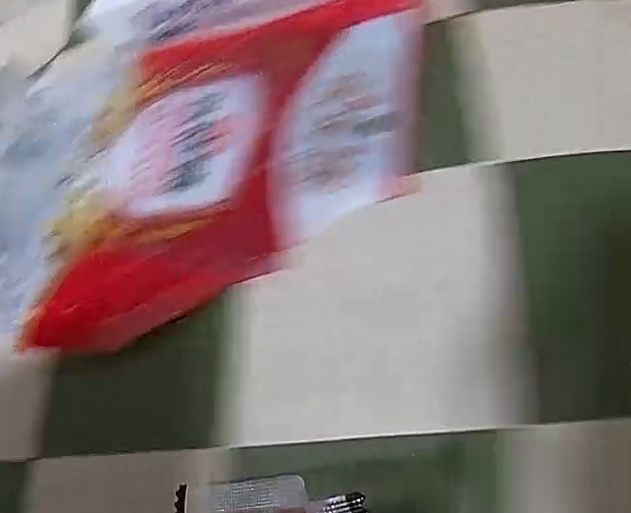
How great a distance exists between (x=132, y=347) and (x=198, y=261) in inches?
1.17

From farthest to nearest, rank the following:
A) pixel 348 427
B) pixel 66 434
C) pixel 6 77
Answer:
pixel 6 77 > pixel 66 434 > pixel 348 427

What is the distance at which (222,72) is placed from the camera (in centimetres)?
20.4

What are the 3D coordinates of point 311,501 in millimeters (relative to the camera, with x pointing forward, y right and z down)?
(118, -1, 50)

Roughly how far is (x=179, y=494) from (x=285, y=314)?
51 millimetres

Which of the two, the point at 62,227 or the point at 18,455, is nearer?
the point at 18,455

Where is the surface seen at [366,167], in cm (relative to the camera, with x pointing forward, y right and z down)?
(16.2, 1.3, -2.4)

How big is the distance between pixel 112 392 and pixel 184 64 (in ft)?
0.407

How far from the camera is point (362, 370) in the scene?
0.133 m

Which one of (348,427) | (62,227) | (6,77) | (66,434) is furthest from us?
(6,77)

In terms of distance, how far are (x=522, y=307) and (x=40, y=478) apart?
137mm

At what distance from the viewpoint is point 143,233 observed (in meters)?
0.179

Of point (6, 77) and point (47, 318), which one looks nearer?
point (47, 318)

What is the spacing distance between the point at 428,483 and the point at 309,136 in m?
0.103

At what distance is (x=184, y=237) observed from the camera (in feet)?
0.564

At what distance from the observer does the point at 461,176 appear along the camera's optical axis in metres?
0.152

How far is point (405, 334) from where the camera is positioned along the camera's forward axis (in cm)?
13.4

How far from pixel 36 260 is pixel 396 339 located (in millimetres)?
132

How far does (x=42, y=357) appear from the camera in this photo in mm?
175

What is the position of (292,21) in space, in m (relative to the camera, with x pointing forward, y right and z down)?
(0.206, -0.009, -0.085)

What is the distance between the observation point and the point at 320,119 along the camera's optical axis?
17.5cm

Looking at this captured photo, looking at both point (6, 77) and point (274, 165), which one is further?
point (6, 77)

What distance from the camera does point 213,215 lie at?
17.2cm
